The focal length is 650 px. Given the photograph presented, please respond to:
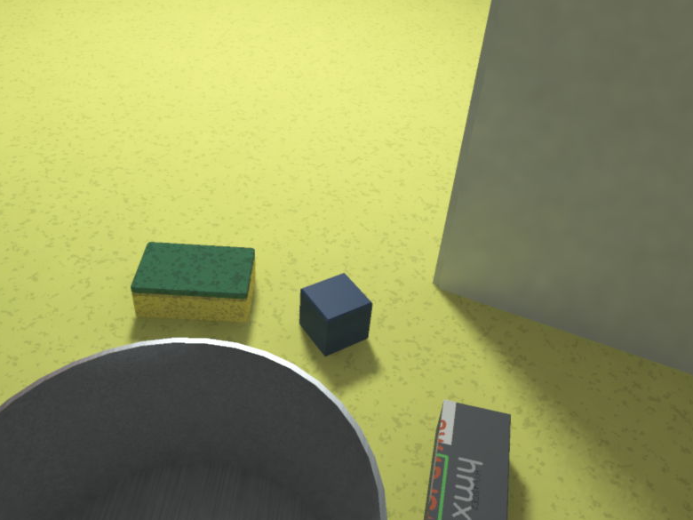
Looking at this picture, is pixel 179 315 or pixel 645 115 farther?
pixel 179 315

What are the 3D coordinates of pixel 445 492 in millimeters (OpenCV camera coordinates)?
(58, 137, 386)

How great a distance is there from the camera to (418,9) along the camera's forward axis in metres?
1.131

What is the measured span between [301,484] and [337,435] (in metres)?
0.079

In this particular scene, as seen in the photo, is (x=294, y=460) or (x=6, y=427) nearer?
(x=6, y=427)

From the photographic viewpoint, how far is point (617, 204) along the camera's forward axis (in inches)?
18.28

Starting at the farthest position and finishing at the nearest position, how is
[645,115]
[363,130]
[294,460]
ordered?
1. [363,130]
2. [645,115]
3. [294,460]

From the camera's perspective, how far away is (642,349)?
52.6 centimetres

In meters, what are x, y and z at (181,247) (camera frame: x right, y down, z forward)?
(-0.138, -0.010, 0.545)

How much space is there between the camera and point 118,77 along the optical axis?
85.0 cm

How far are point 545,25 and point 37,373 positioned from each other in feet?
1.395

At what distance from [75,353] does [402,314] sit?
260 mm

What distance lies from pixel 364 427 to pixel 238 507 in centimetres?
10.4

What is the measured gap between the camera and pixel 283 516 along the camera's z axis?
40.0 centimetres

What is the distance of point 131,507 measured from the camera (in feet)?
1.306

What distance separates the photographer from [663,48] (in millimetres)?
396

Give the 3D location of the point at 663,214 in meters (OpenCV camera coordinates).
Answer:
(0.220, -0.031, 0.455)

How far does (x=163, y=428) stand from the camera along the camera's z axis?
1.305 feet

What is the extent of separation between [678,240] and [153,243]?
40.5 centimetres

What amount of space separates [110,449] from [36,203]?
0.336 metres

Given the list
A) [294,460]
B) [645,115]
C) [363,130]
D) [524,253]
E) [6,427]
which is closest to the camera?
[6,427]

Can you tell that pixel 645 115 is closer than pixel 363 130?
Yes

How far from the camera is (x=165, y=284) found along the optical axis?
0.509 meters
